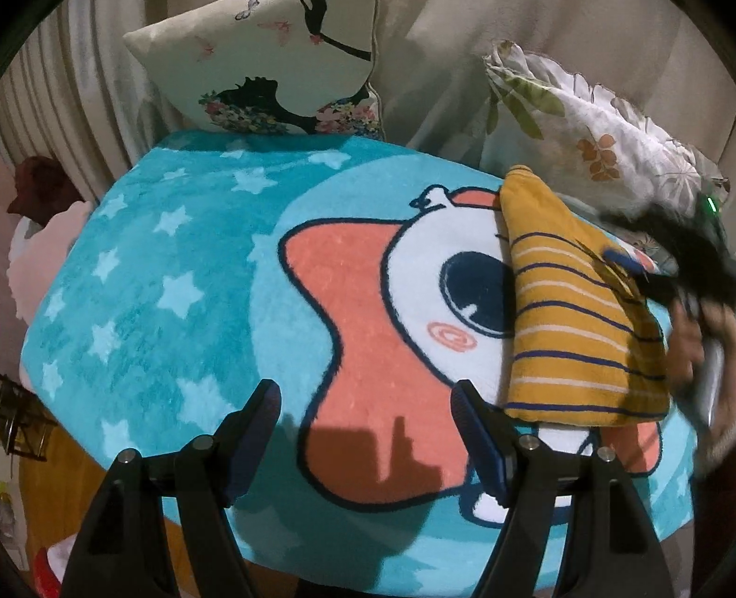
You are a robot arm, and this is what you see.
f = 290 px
Which lies at a shorter distance from the camera: the spot at <147, 430> or the turquoise cartoon rug at <173, 292>? Reply in plain English. Looks like the spot at <147, 430>.
Check the photo: how much farther is the spot at <423, 259> than the spot at <297, 374>, in mm? No need to be exact. Reply in plain English. Roughly 63 mm.
quick q: the spot at <572, 442> farther from cam than the spot at <602, 261>? nope
